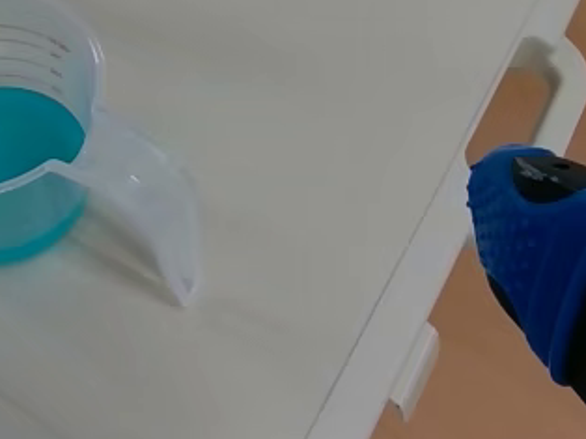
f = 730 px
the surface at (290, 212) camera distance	342 millimetres
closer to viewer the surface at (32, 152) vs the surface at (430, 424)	the surface at (32, 152)
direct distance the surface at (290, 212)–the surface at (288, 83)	74 millimetres
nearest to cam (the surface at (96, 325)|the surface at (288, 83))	the surface at (96, 325)
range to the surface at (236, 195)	342 millimetres
